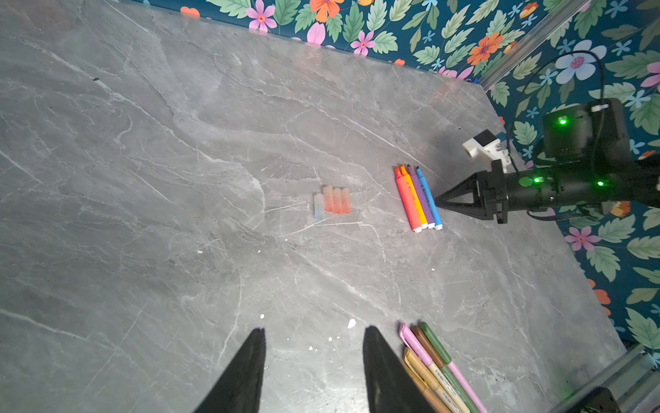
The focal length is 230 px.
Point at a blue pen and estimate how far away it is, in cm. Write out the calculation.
Pixel: (420, 175)
Edges: (418, 166), (439, 228)
Size in pixels = √((439 − 418)² + (228 − 166)²) = 65 px
Actual size ≈ 11.9 cm
Depth = focal length × actual size ÷ size in pixels = 230 × 11.9 ÷ 65 = 42.1 cm
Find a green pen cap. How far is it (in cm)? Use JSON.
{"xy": [425, 327], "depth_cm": 33.2}
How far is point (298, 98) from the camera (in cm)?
43.2
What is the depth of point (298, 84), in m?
0.444
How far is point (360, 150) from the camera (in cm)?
43.7
